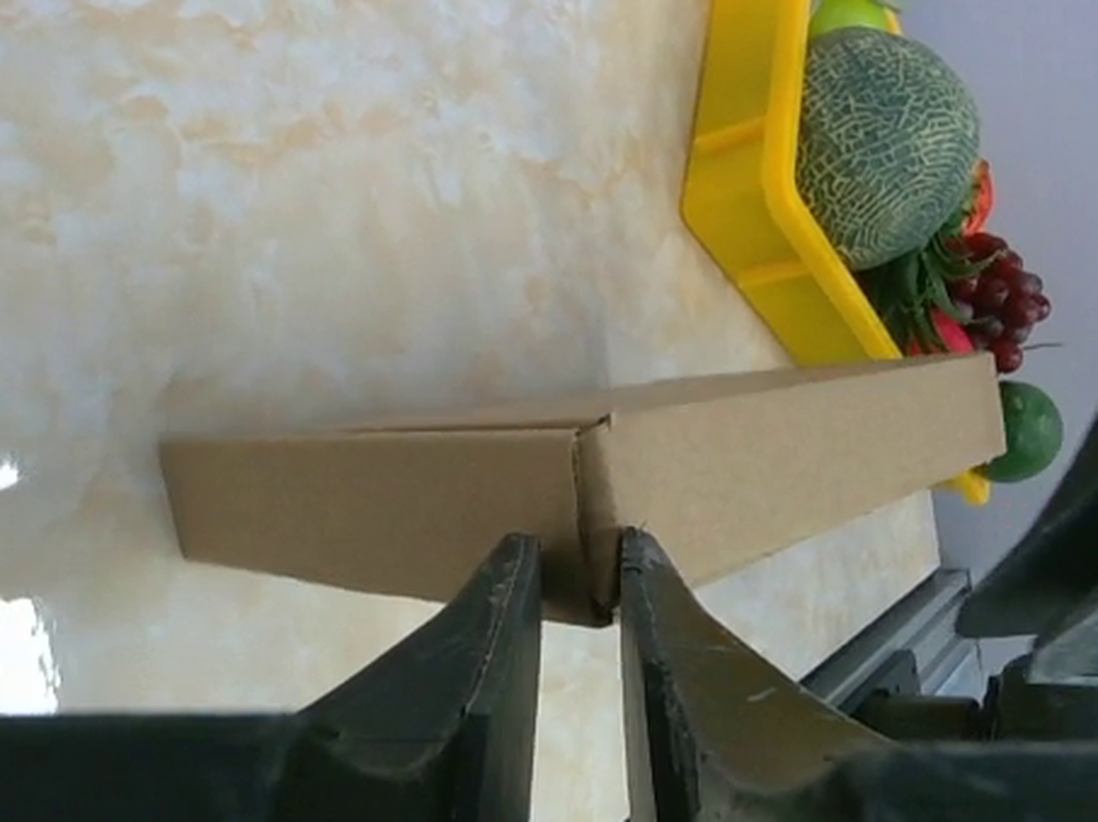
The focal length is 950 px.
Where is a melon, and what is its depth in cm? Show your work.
Location: (888, 117)
Opposite edges: (877, 265), (898, 35)
Apparent size = sqrt((898 - 877)^2 + (265 - 35)^2) = 231 px
True size: about 10.8 cm
Distance = focal length * true size / apparent size = 950 * 10.8 / 231 = 44.4 cm
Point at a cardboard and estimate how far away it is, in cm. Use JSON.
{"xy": [738, 466], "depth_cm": 17.3}
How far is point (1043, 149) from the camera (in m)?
0.770
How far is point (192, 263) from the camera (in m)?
0.240
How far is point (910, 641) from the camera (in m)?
0.690
